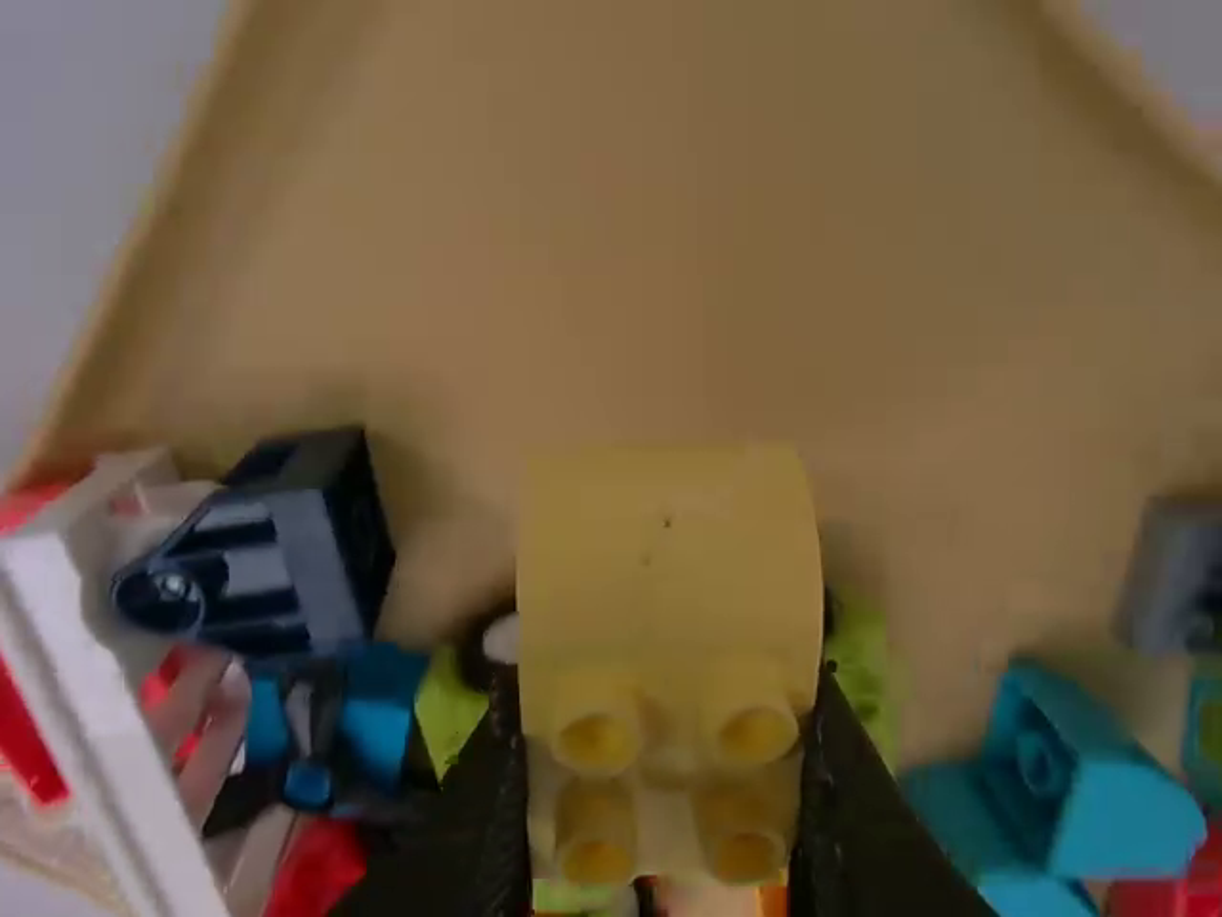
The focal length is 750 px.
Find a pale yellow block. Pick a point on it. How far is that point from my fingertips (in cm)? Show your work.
Where the fingertips would meet: at (631, 736), depth ≈ 9.5 cm
Pale yellow block: at (671, 574), depth ≈ 7.8 cm
Ahead = object depth - fingertip depth = 7.8 - 9.5 = -1.7 cm
Right of the fingertips ≈ 0.4 cm
Down from the fingertips ≈ -2.3 cm
Straight-line distance = √(ahead² + right² + down²) = √((-1.7)² + 0.4² + (-2.3)²) = 2.9 cm
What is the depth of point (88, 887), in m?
0.176
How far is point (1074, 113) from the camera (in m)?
0.127
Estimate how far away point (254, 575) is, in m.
0.126
